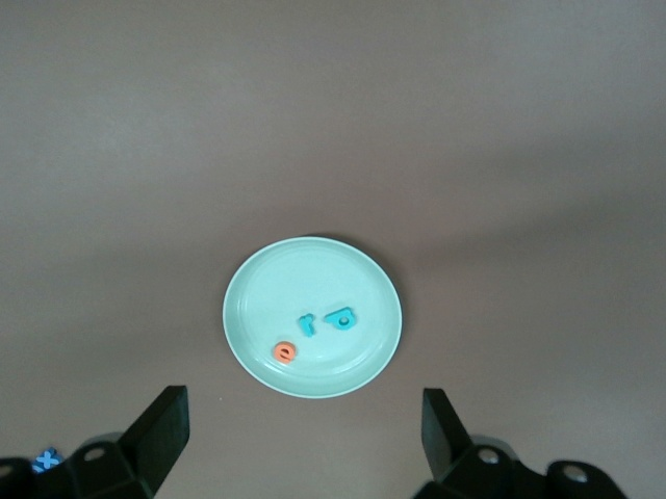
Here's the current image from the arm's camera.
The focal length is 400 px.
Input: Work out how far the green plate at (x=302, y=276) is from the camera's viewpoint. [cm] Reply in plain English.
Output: The depth is 45.0 cm.
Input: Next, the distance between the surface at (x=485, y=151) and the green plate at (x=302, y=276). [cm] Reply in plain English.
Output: ~23.3 cm
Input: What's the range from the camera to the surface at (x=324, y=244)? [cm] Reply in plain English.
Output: 43.2 cm from the camera.
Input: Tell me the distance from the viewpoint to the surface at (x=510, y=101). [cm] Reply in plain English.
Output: About 39.0 cm from the camera.
